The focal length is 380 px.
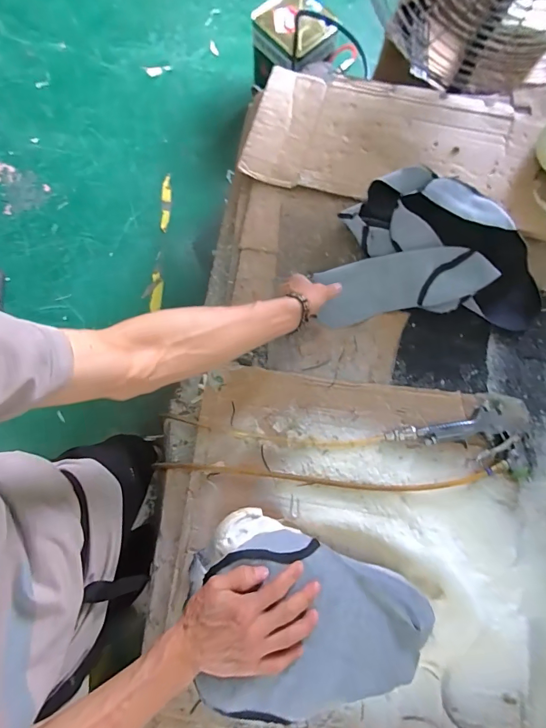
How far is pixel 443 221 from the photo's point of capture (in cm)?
63.5

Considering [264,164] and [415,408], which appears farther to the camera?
[264,164]

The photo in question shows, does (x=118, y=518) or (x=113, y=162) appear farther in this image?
(x=113, y=162)

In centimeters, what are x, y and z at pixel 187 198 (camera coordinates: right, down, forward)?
(-35.0, -67.7, 154.9)

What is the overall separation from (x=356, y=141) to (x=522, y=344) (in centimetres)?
49.9

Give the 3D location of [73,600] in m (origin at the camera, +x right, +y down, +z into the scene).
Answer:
(-0.208, 0.246, 0.394)

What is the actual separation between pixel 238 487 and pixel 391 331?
0.381m

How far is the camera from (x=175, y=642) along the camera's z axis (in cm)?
42.0

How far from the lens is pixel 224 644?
423 mm

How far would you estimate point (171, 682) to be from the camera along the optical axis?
15.90 inches

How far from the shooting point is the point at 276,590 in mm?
447

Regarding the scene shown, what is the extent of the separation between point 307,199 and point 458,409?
18.78 inches

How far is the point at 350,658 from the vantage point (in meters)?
0.476

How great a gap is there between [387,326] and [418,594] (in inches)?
16.67

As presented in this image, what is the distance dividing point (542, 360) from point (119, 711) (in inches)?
30.66

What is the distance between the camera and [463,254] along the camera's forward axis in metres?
0.643

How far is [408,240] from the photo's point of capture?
0.658 m

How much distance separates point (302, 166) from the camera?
0.730 metres

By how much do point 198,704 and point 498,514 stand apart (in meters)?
0.555

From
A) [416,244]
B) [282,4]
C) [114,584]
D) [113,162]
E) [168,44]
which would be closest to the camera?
[114,584]

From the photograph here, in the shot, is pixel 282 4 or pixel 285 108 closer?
pixel 285 108

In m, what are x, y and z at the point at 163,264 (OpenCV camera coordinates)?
(-0.449, -0.410, 1.555)

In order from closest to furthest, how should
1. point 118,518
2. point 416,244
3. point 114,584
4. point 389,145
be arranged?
point 114,584 → point 118,518 → point 416,244 → point 389,145
